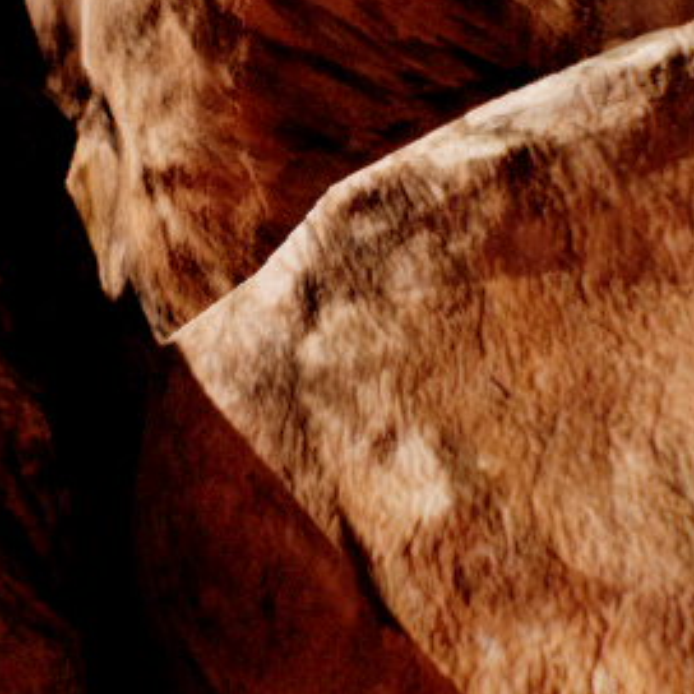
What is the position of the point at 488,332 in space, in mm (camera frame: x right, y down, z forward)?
(698, -101, 4279)

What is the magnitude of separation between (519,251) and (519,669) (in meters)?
1.94

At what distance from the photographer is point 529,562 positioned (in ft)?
13.3

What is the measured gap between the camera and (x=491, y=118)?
177 inches

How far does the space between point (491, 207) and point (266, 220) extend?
253 cm

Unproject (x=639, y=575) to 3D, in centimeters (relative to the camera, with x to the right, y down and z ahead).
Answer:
(127, 97, 401)

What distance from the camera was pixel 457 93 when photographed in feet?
23.2

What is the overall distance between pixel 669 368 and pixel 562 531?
37.1 inches

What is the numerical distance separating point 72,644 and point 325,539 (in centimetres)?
144

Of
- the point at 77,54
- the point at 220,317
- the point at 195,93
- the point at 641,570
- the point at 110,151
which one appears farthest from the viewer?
the point at 77,54

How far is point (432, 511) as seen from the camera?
13.5 feet

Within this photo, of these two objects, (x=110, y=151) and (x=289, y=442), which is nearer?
(x=289, y=442)

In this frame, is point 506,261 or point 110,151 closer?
point 506,261

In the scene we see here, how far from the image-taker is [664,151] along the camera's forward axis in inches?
159

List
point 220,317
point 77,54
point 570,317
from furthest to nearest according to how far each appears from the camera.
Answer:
1. point 77,54
2. point 220,317
3. point 570,317

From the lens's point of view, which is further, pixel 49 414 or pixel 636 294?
pixel 49 414

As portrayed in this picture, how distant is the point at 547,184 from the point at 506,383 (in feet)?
3.36

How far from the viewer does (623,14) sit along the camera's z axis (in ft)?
24.4

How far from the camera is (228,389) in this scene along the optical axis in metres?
4.42

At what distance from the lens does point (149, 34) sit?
21.3 feet

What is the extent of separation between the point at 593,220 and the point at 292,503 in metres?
2.08

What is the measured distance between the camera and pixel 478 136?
4.40m

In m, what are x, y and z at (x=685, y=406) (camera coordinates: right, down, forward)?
(1.58, 0.24, 4.17)
